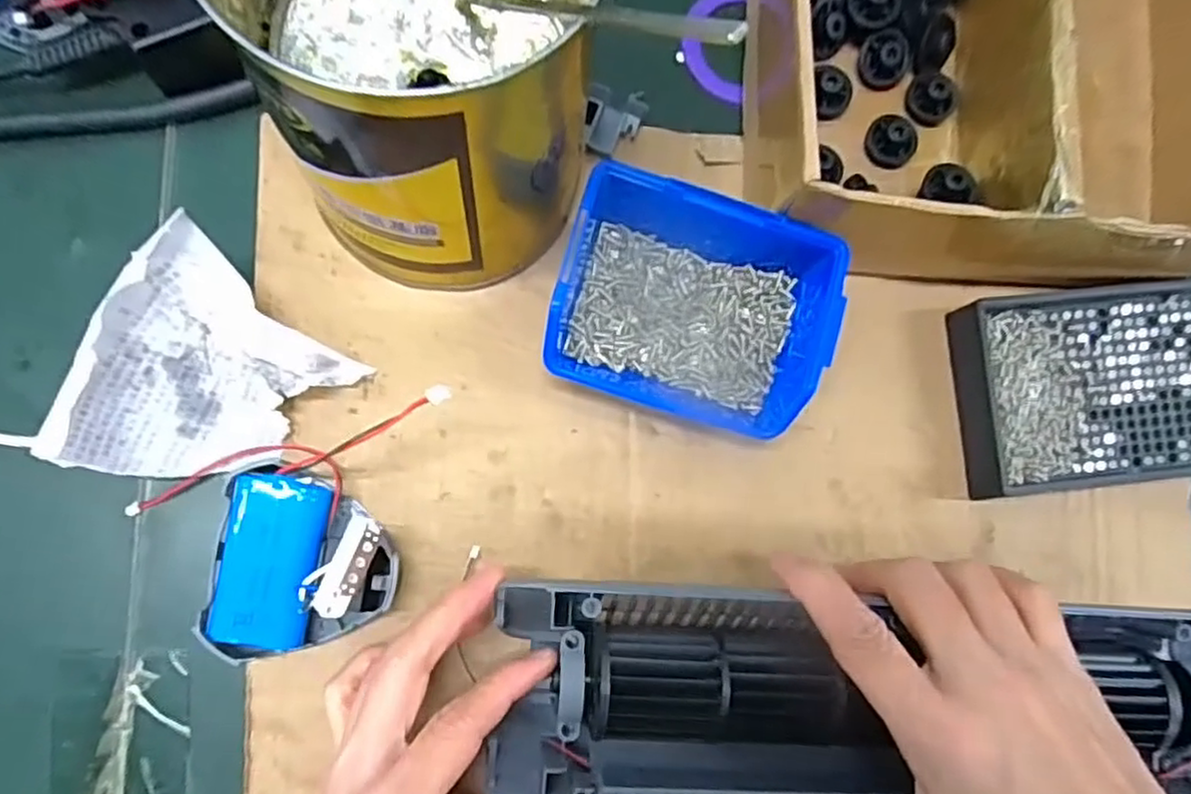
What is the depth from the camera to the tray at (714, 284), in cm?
29.4
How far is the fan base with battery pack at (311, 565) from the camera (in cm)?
27.1
